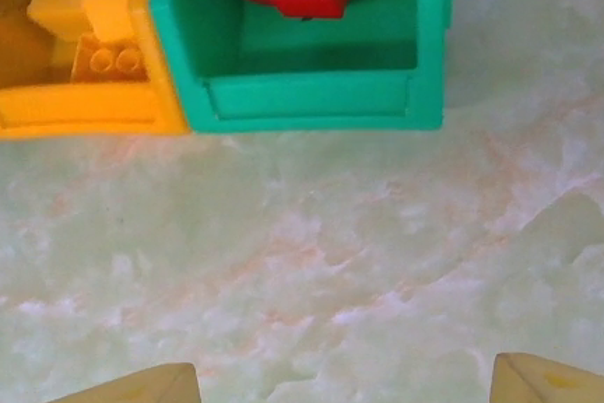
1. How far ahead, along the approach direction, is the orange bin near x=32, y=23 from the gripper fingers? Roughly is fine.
Something like 0.25 m.
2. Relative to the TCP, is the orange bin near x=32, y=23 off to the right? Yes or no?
No
